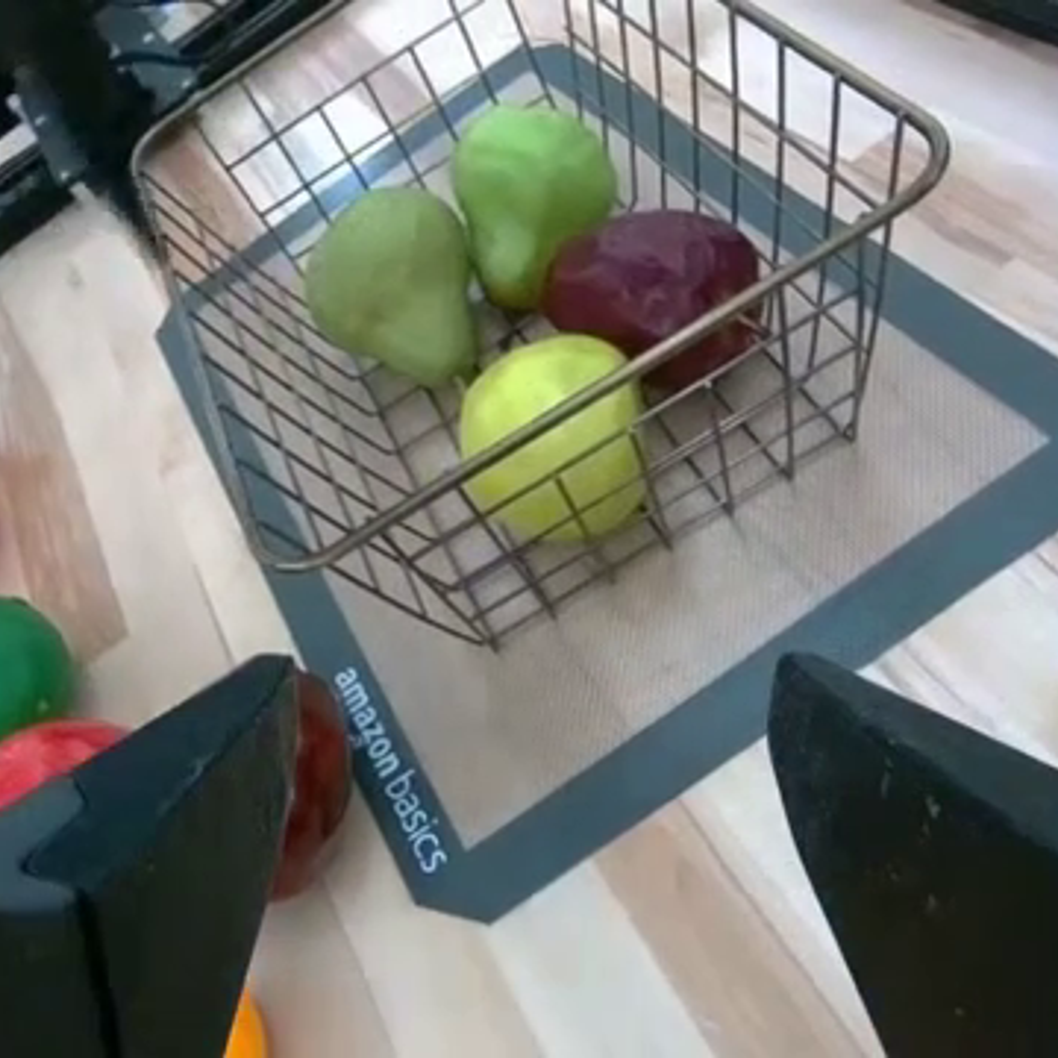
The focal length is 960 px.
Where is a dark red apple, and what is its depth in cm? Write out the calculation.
Position in the image: (324, 765)
Edges: (306, 887), (330, 688)
Apparent size = sqrt((330 - 306)**2 + (887 - 688)**2) = 200 px
Physical size ~ 6.8 cm
Depth = focal length * physical size / apparent size = 960 * 6.8 / 200 = 32.6 cm
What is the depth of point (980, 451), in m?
0.33
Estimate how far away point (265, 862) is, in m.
0.09
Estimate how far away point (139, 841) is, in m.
0.07
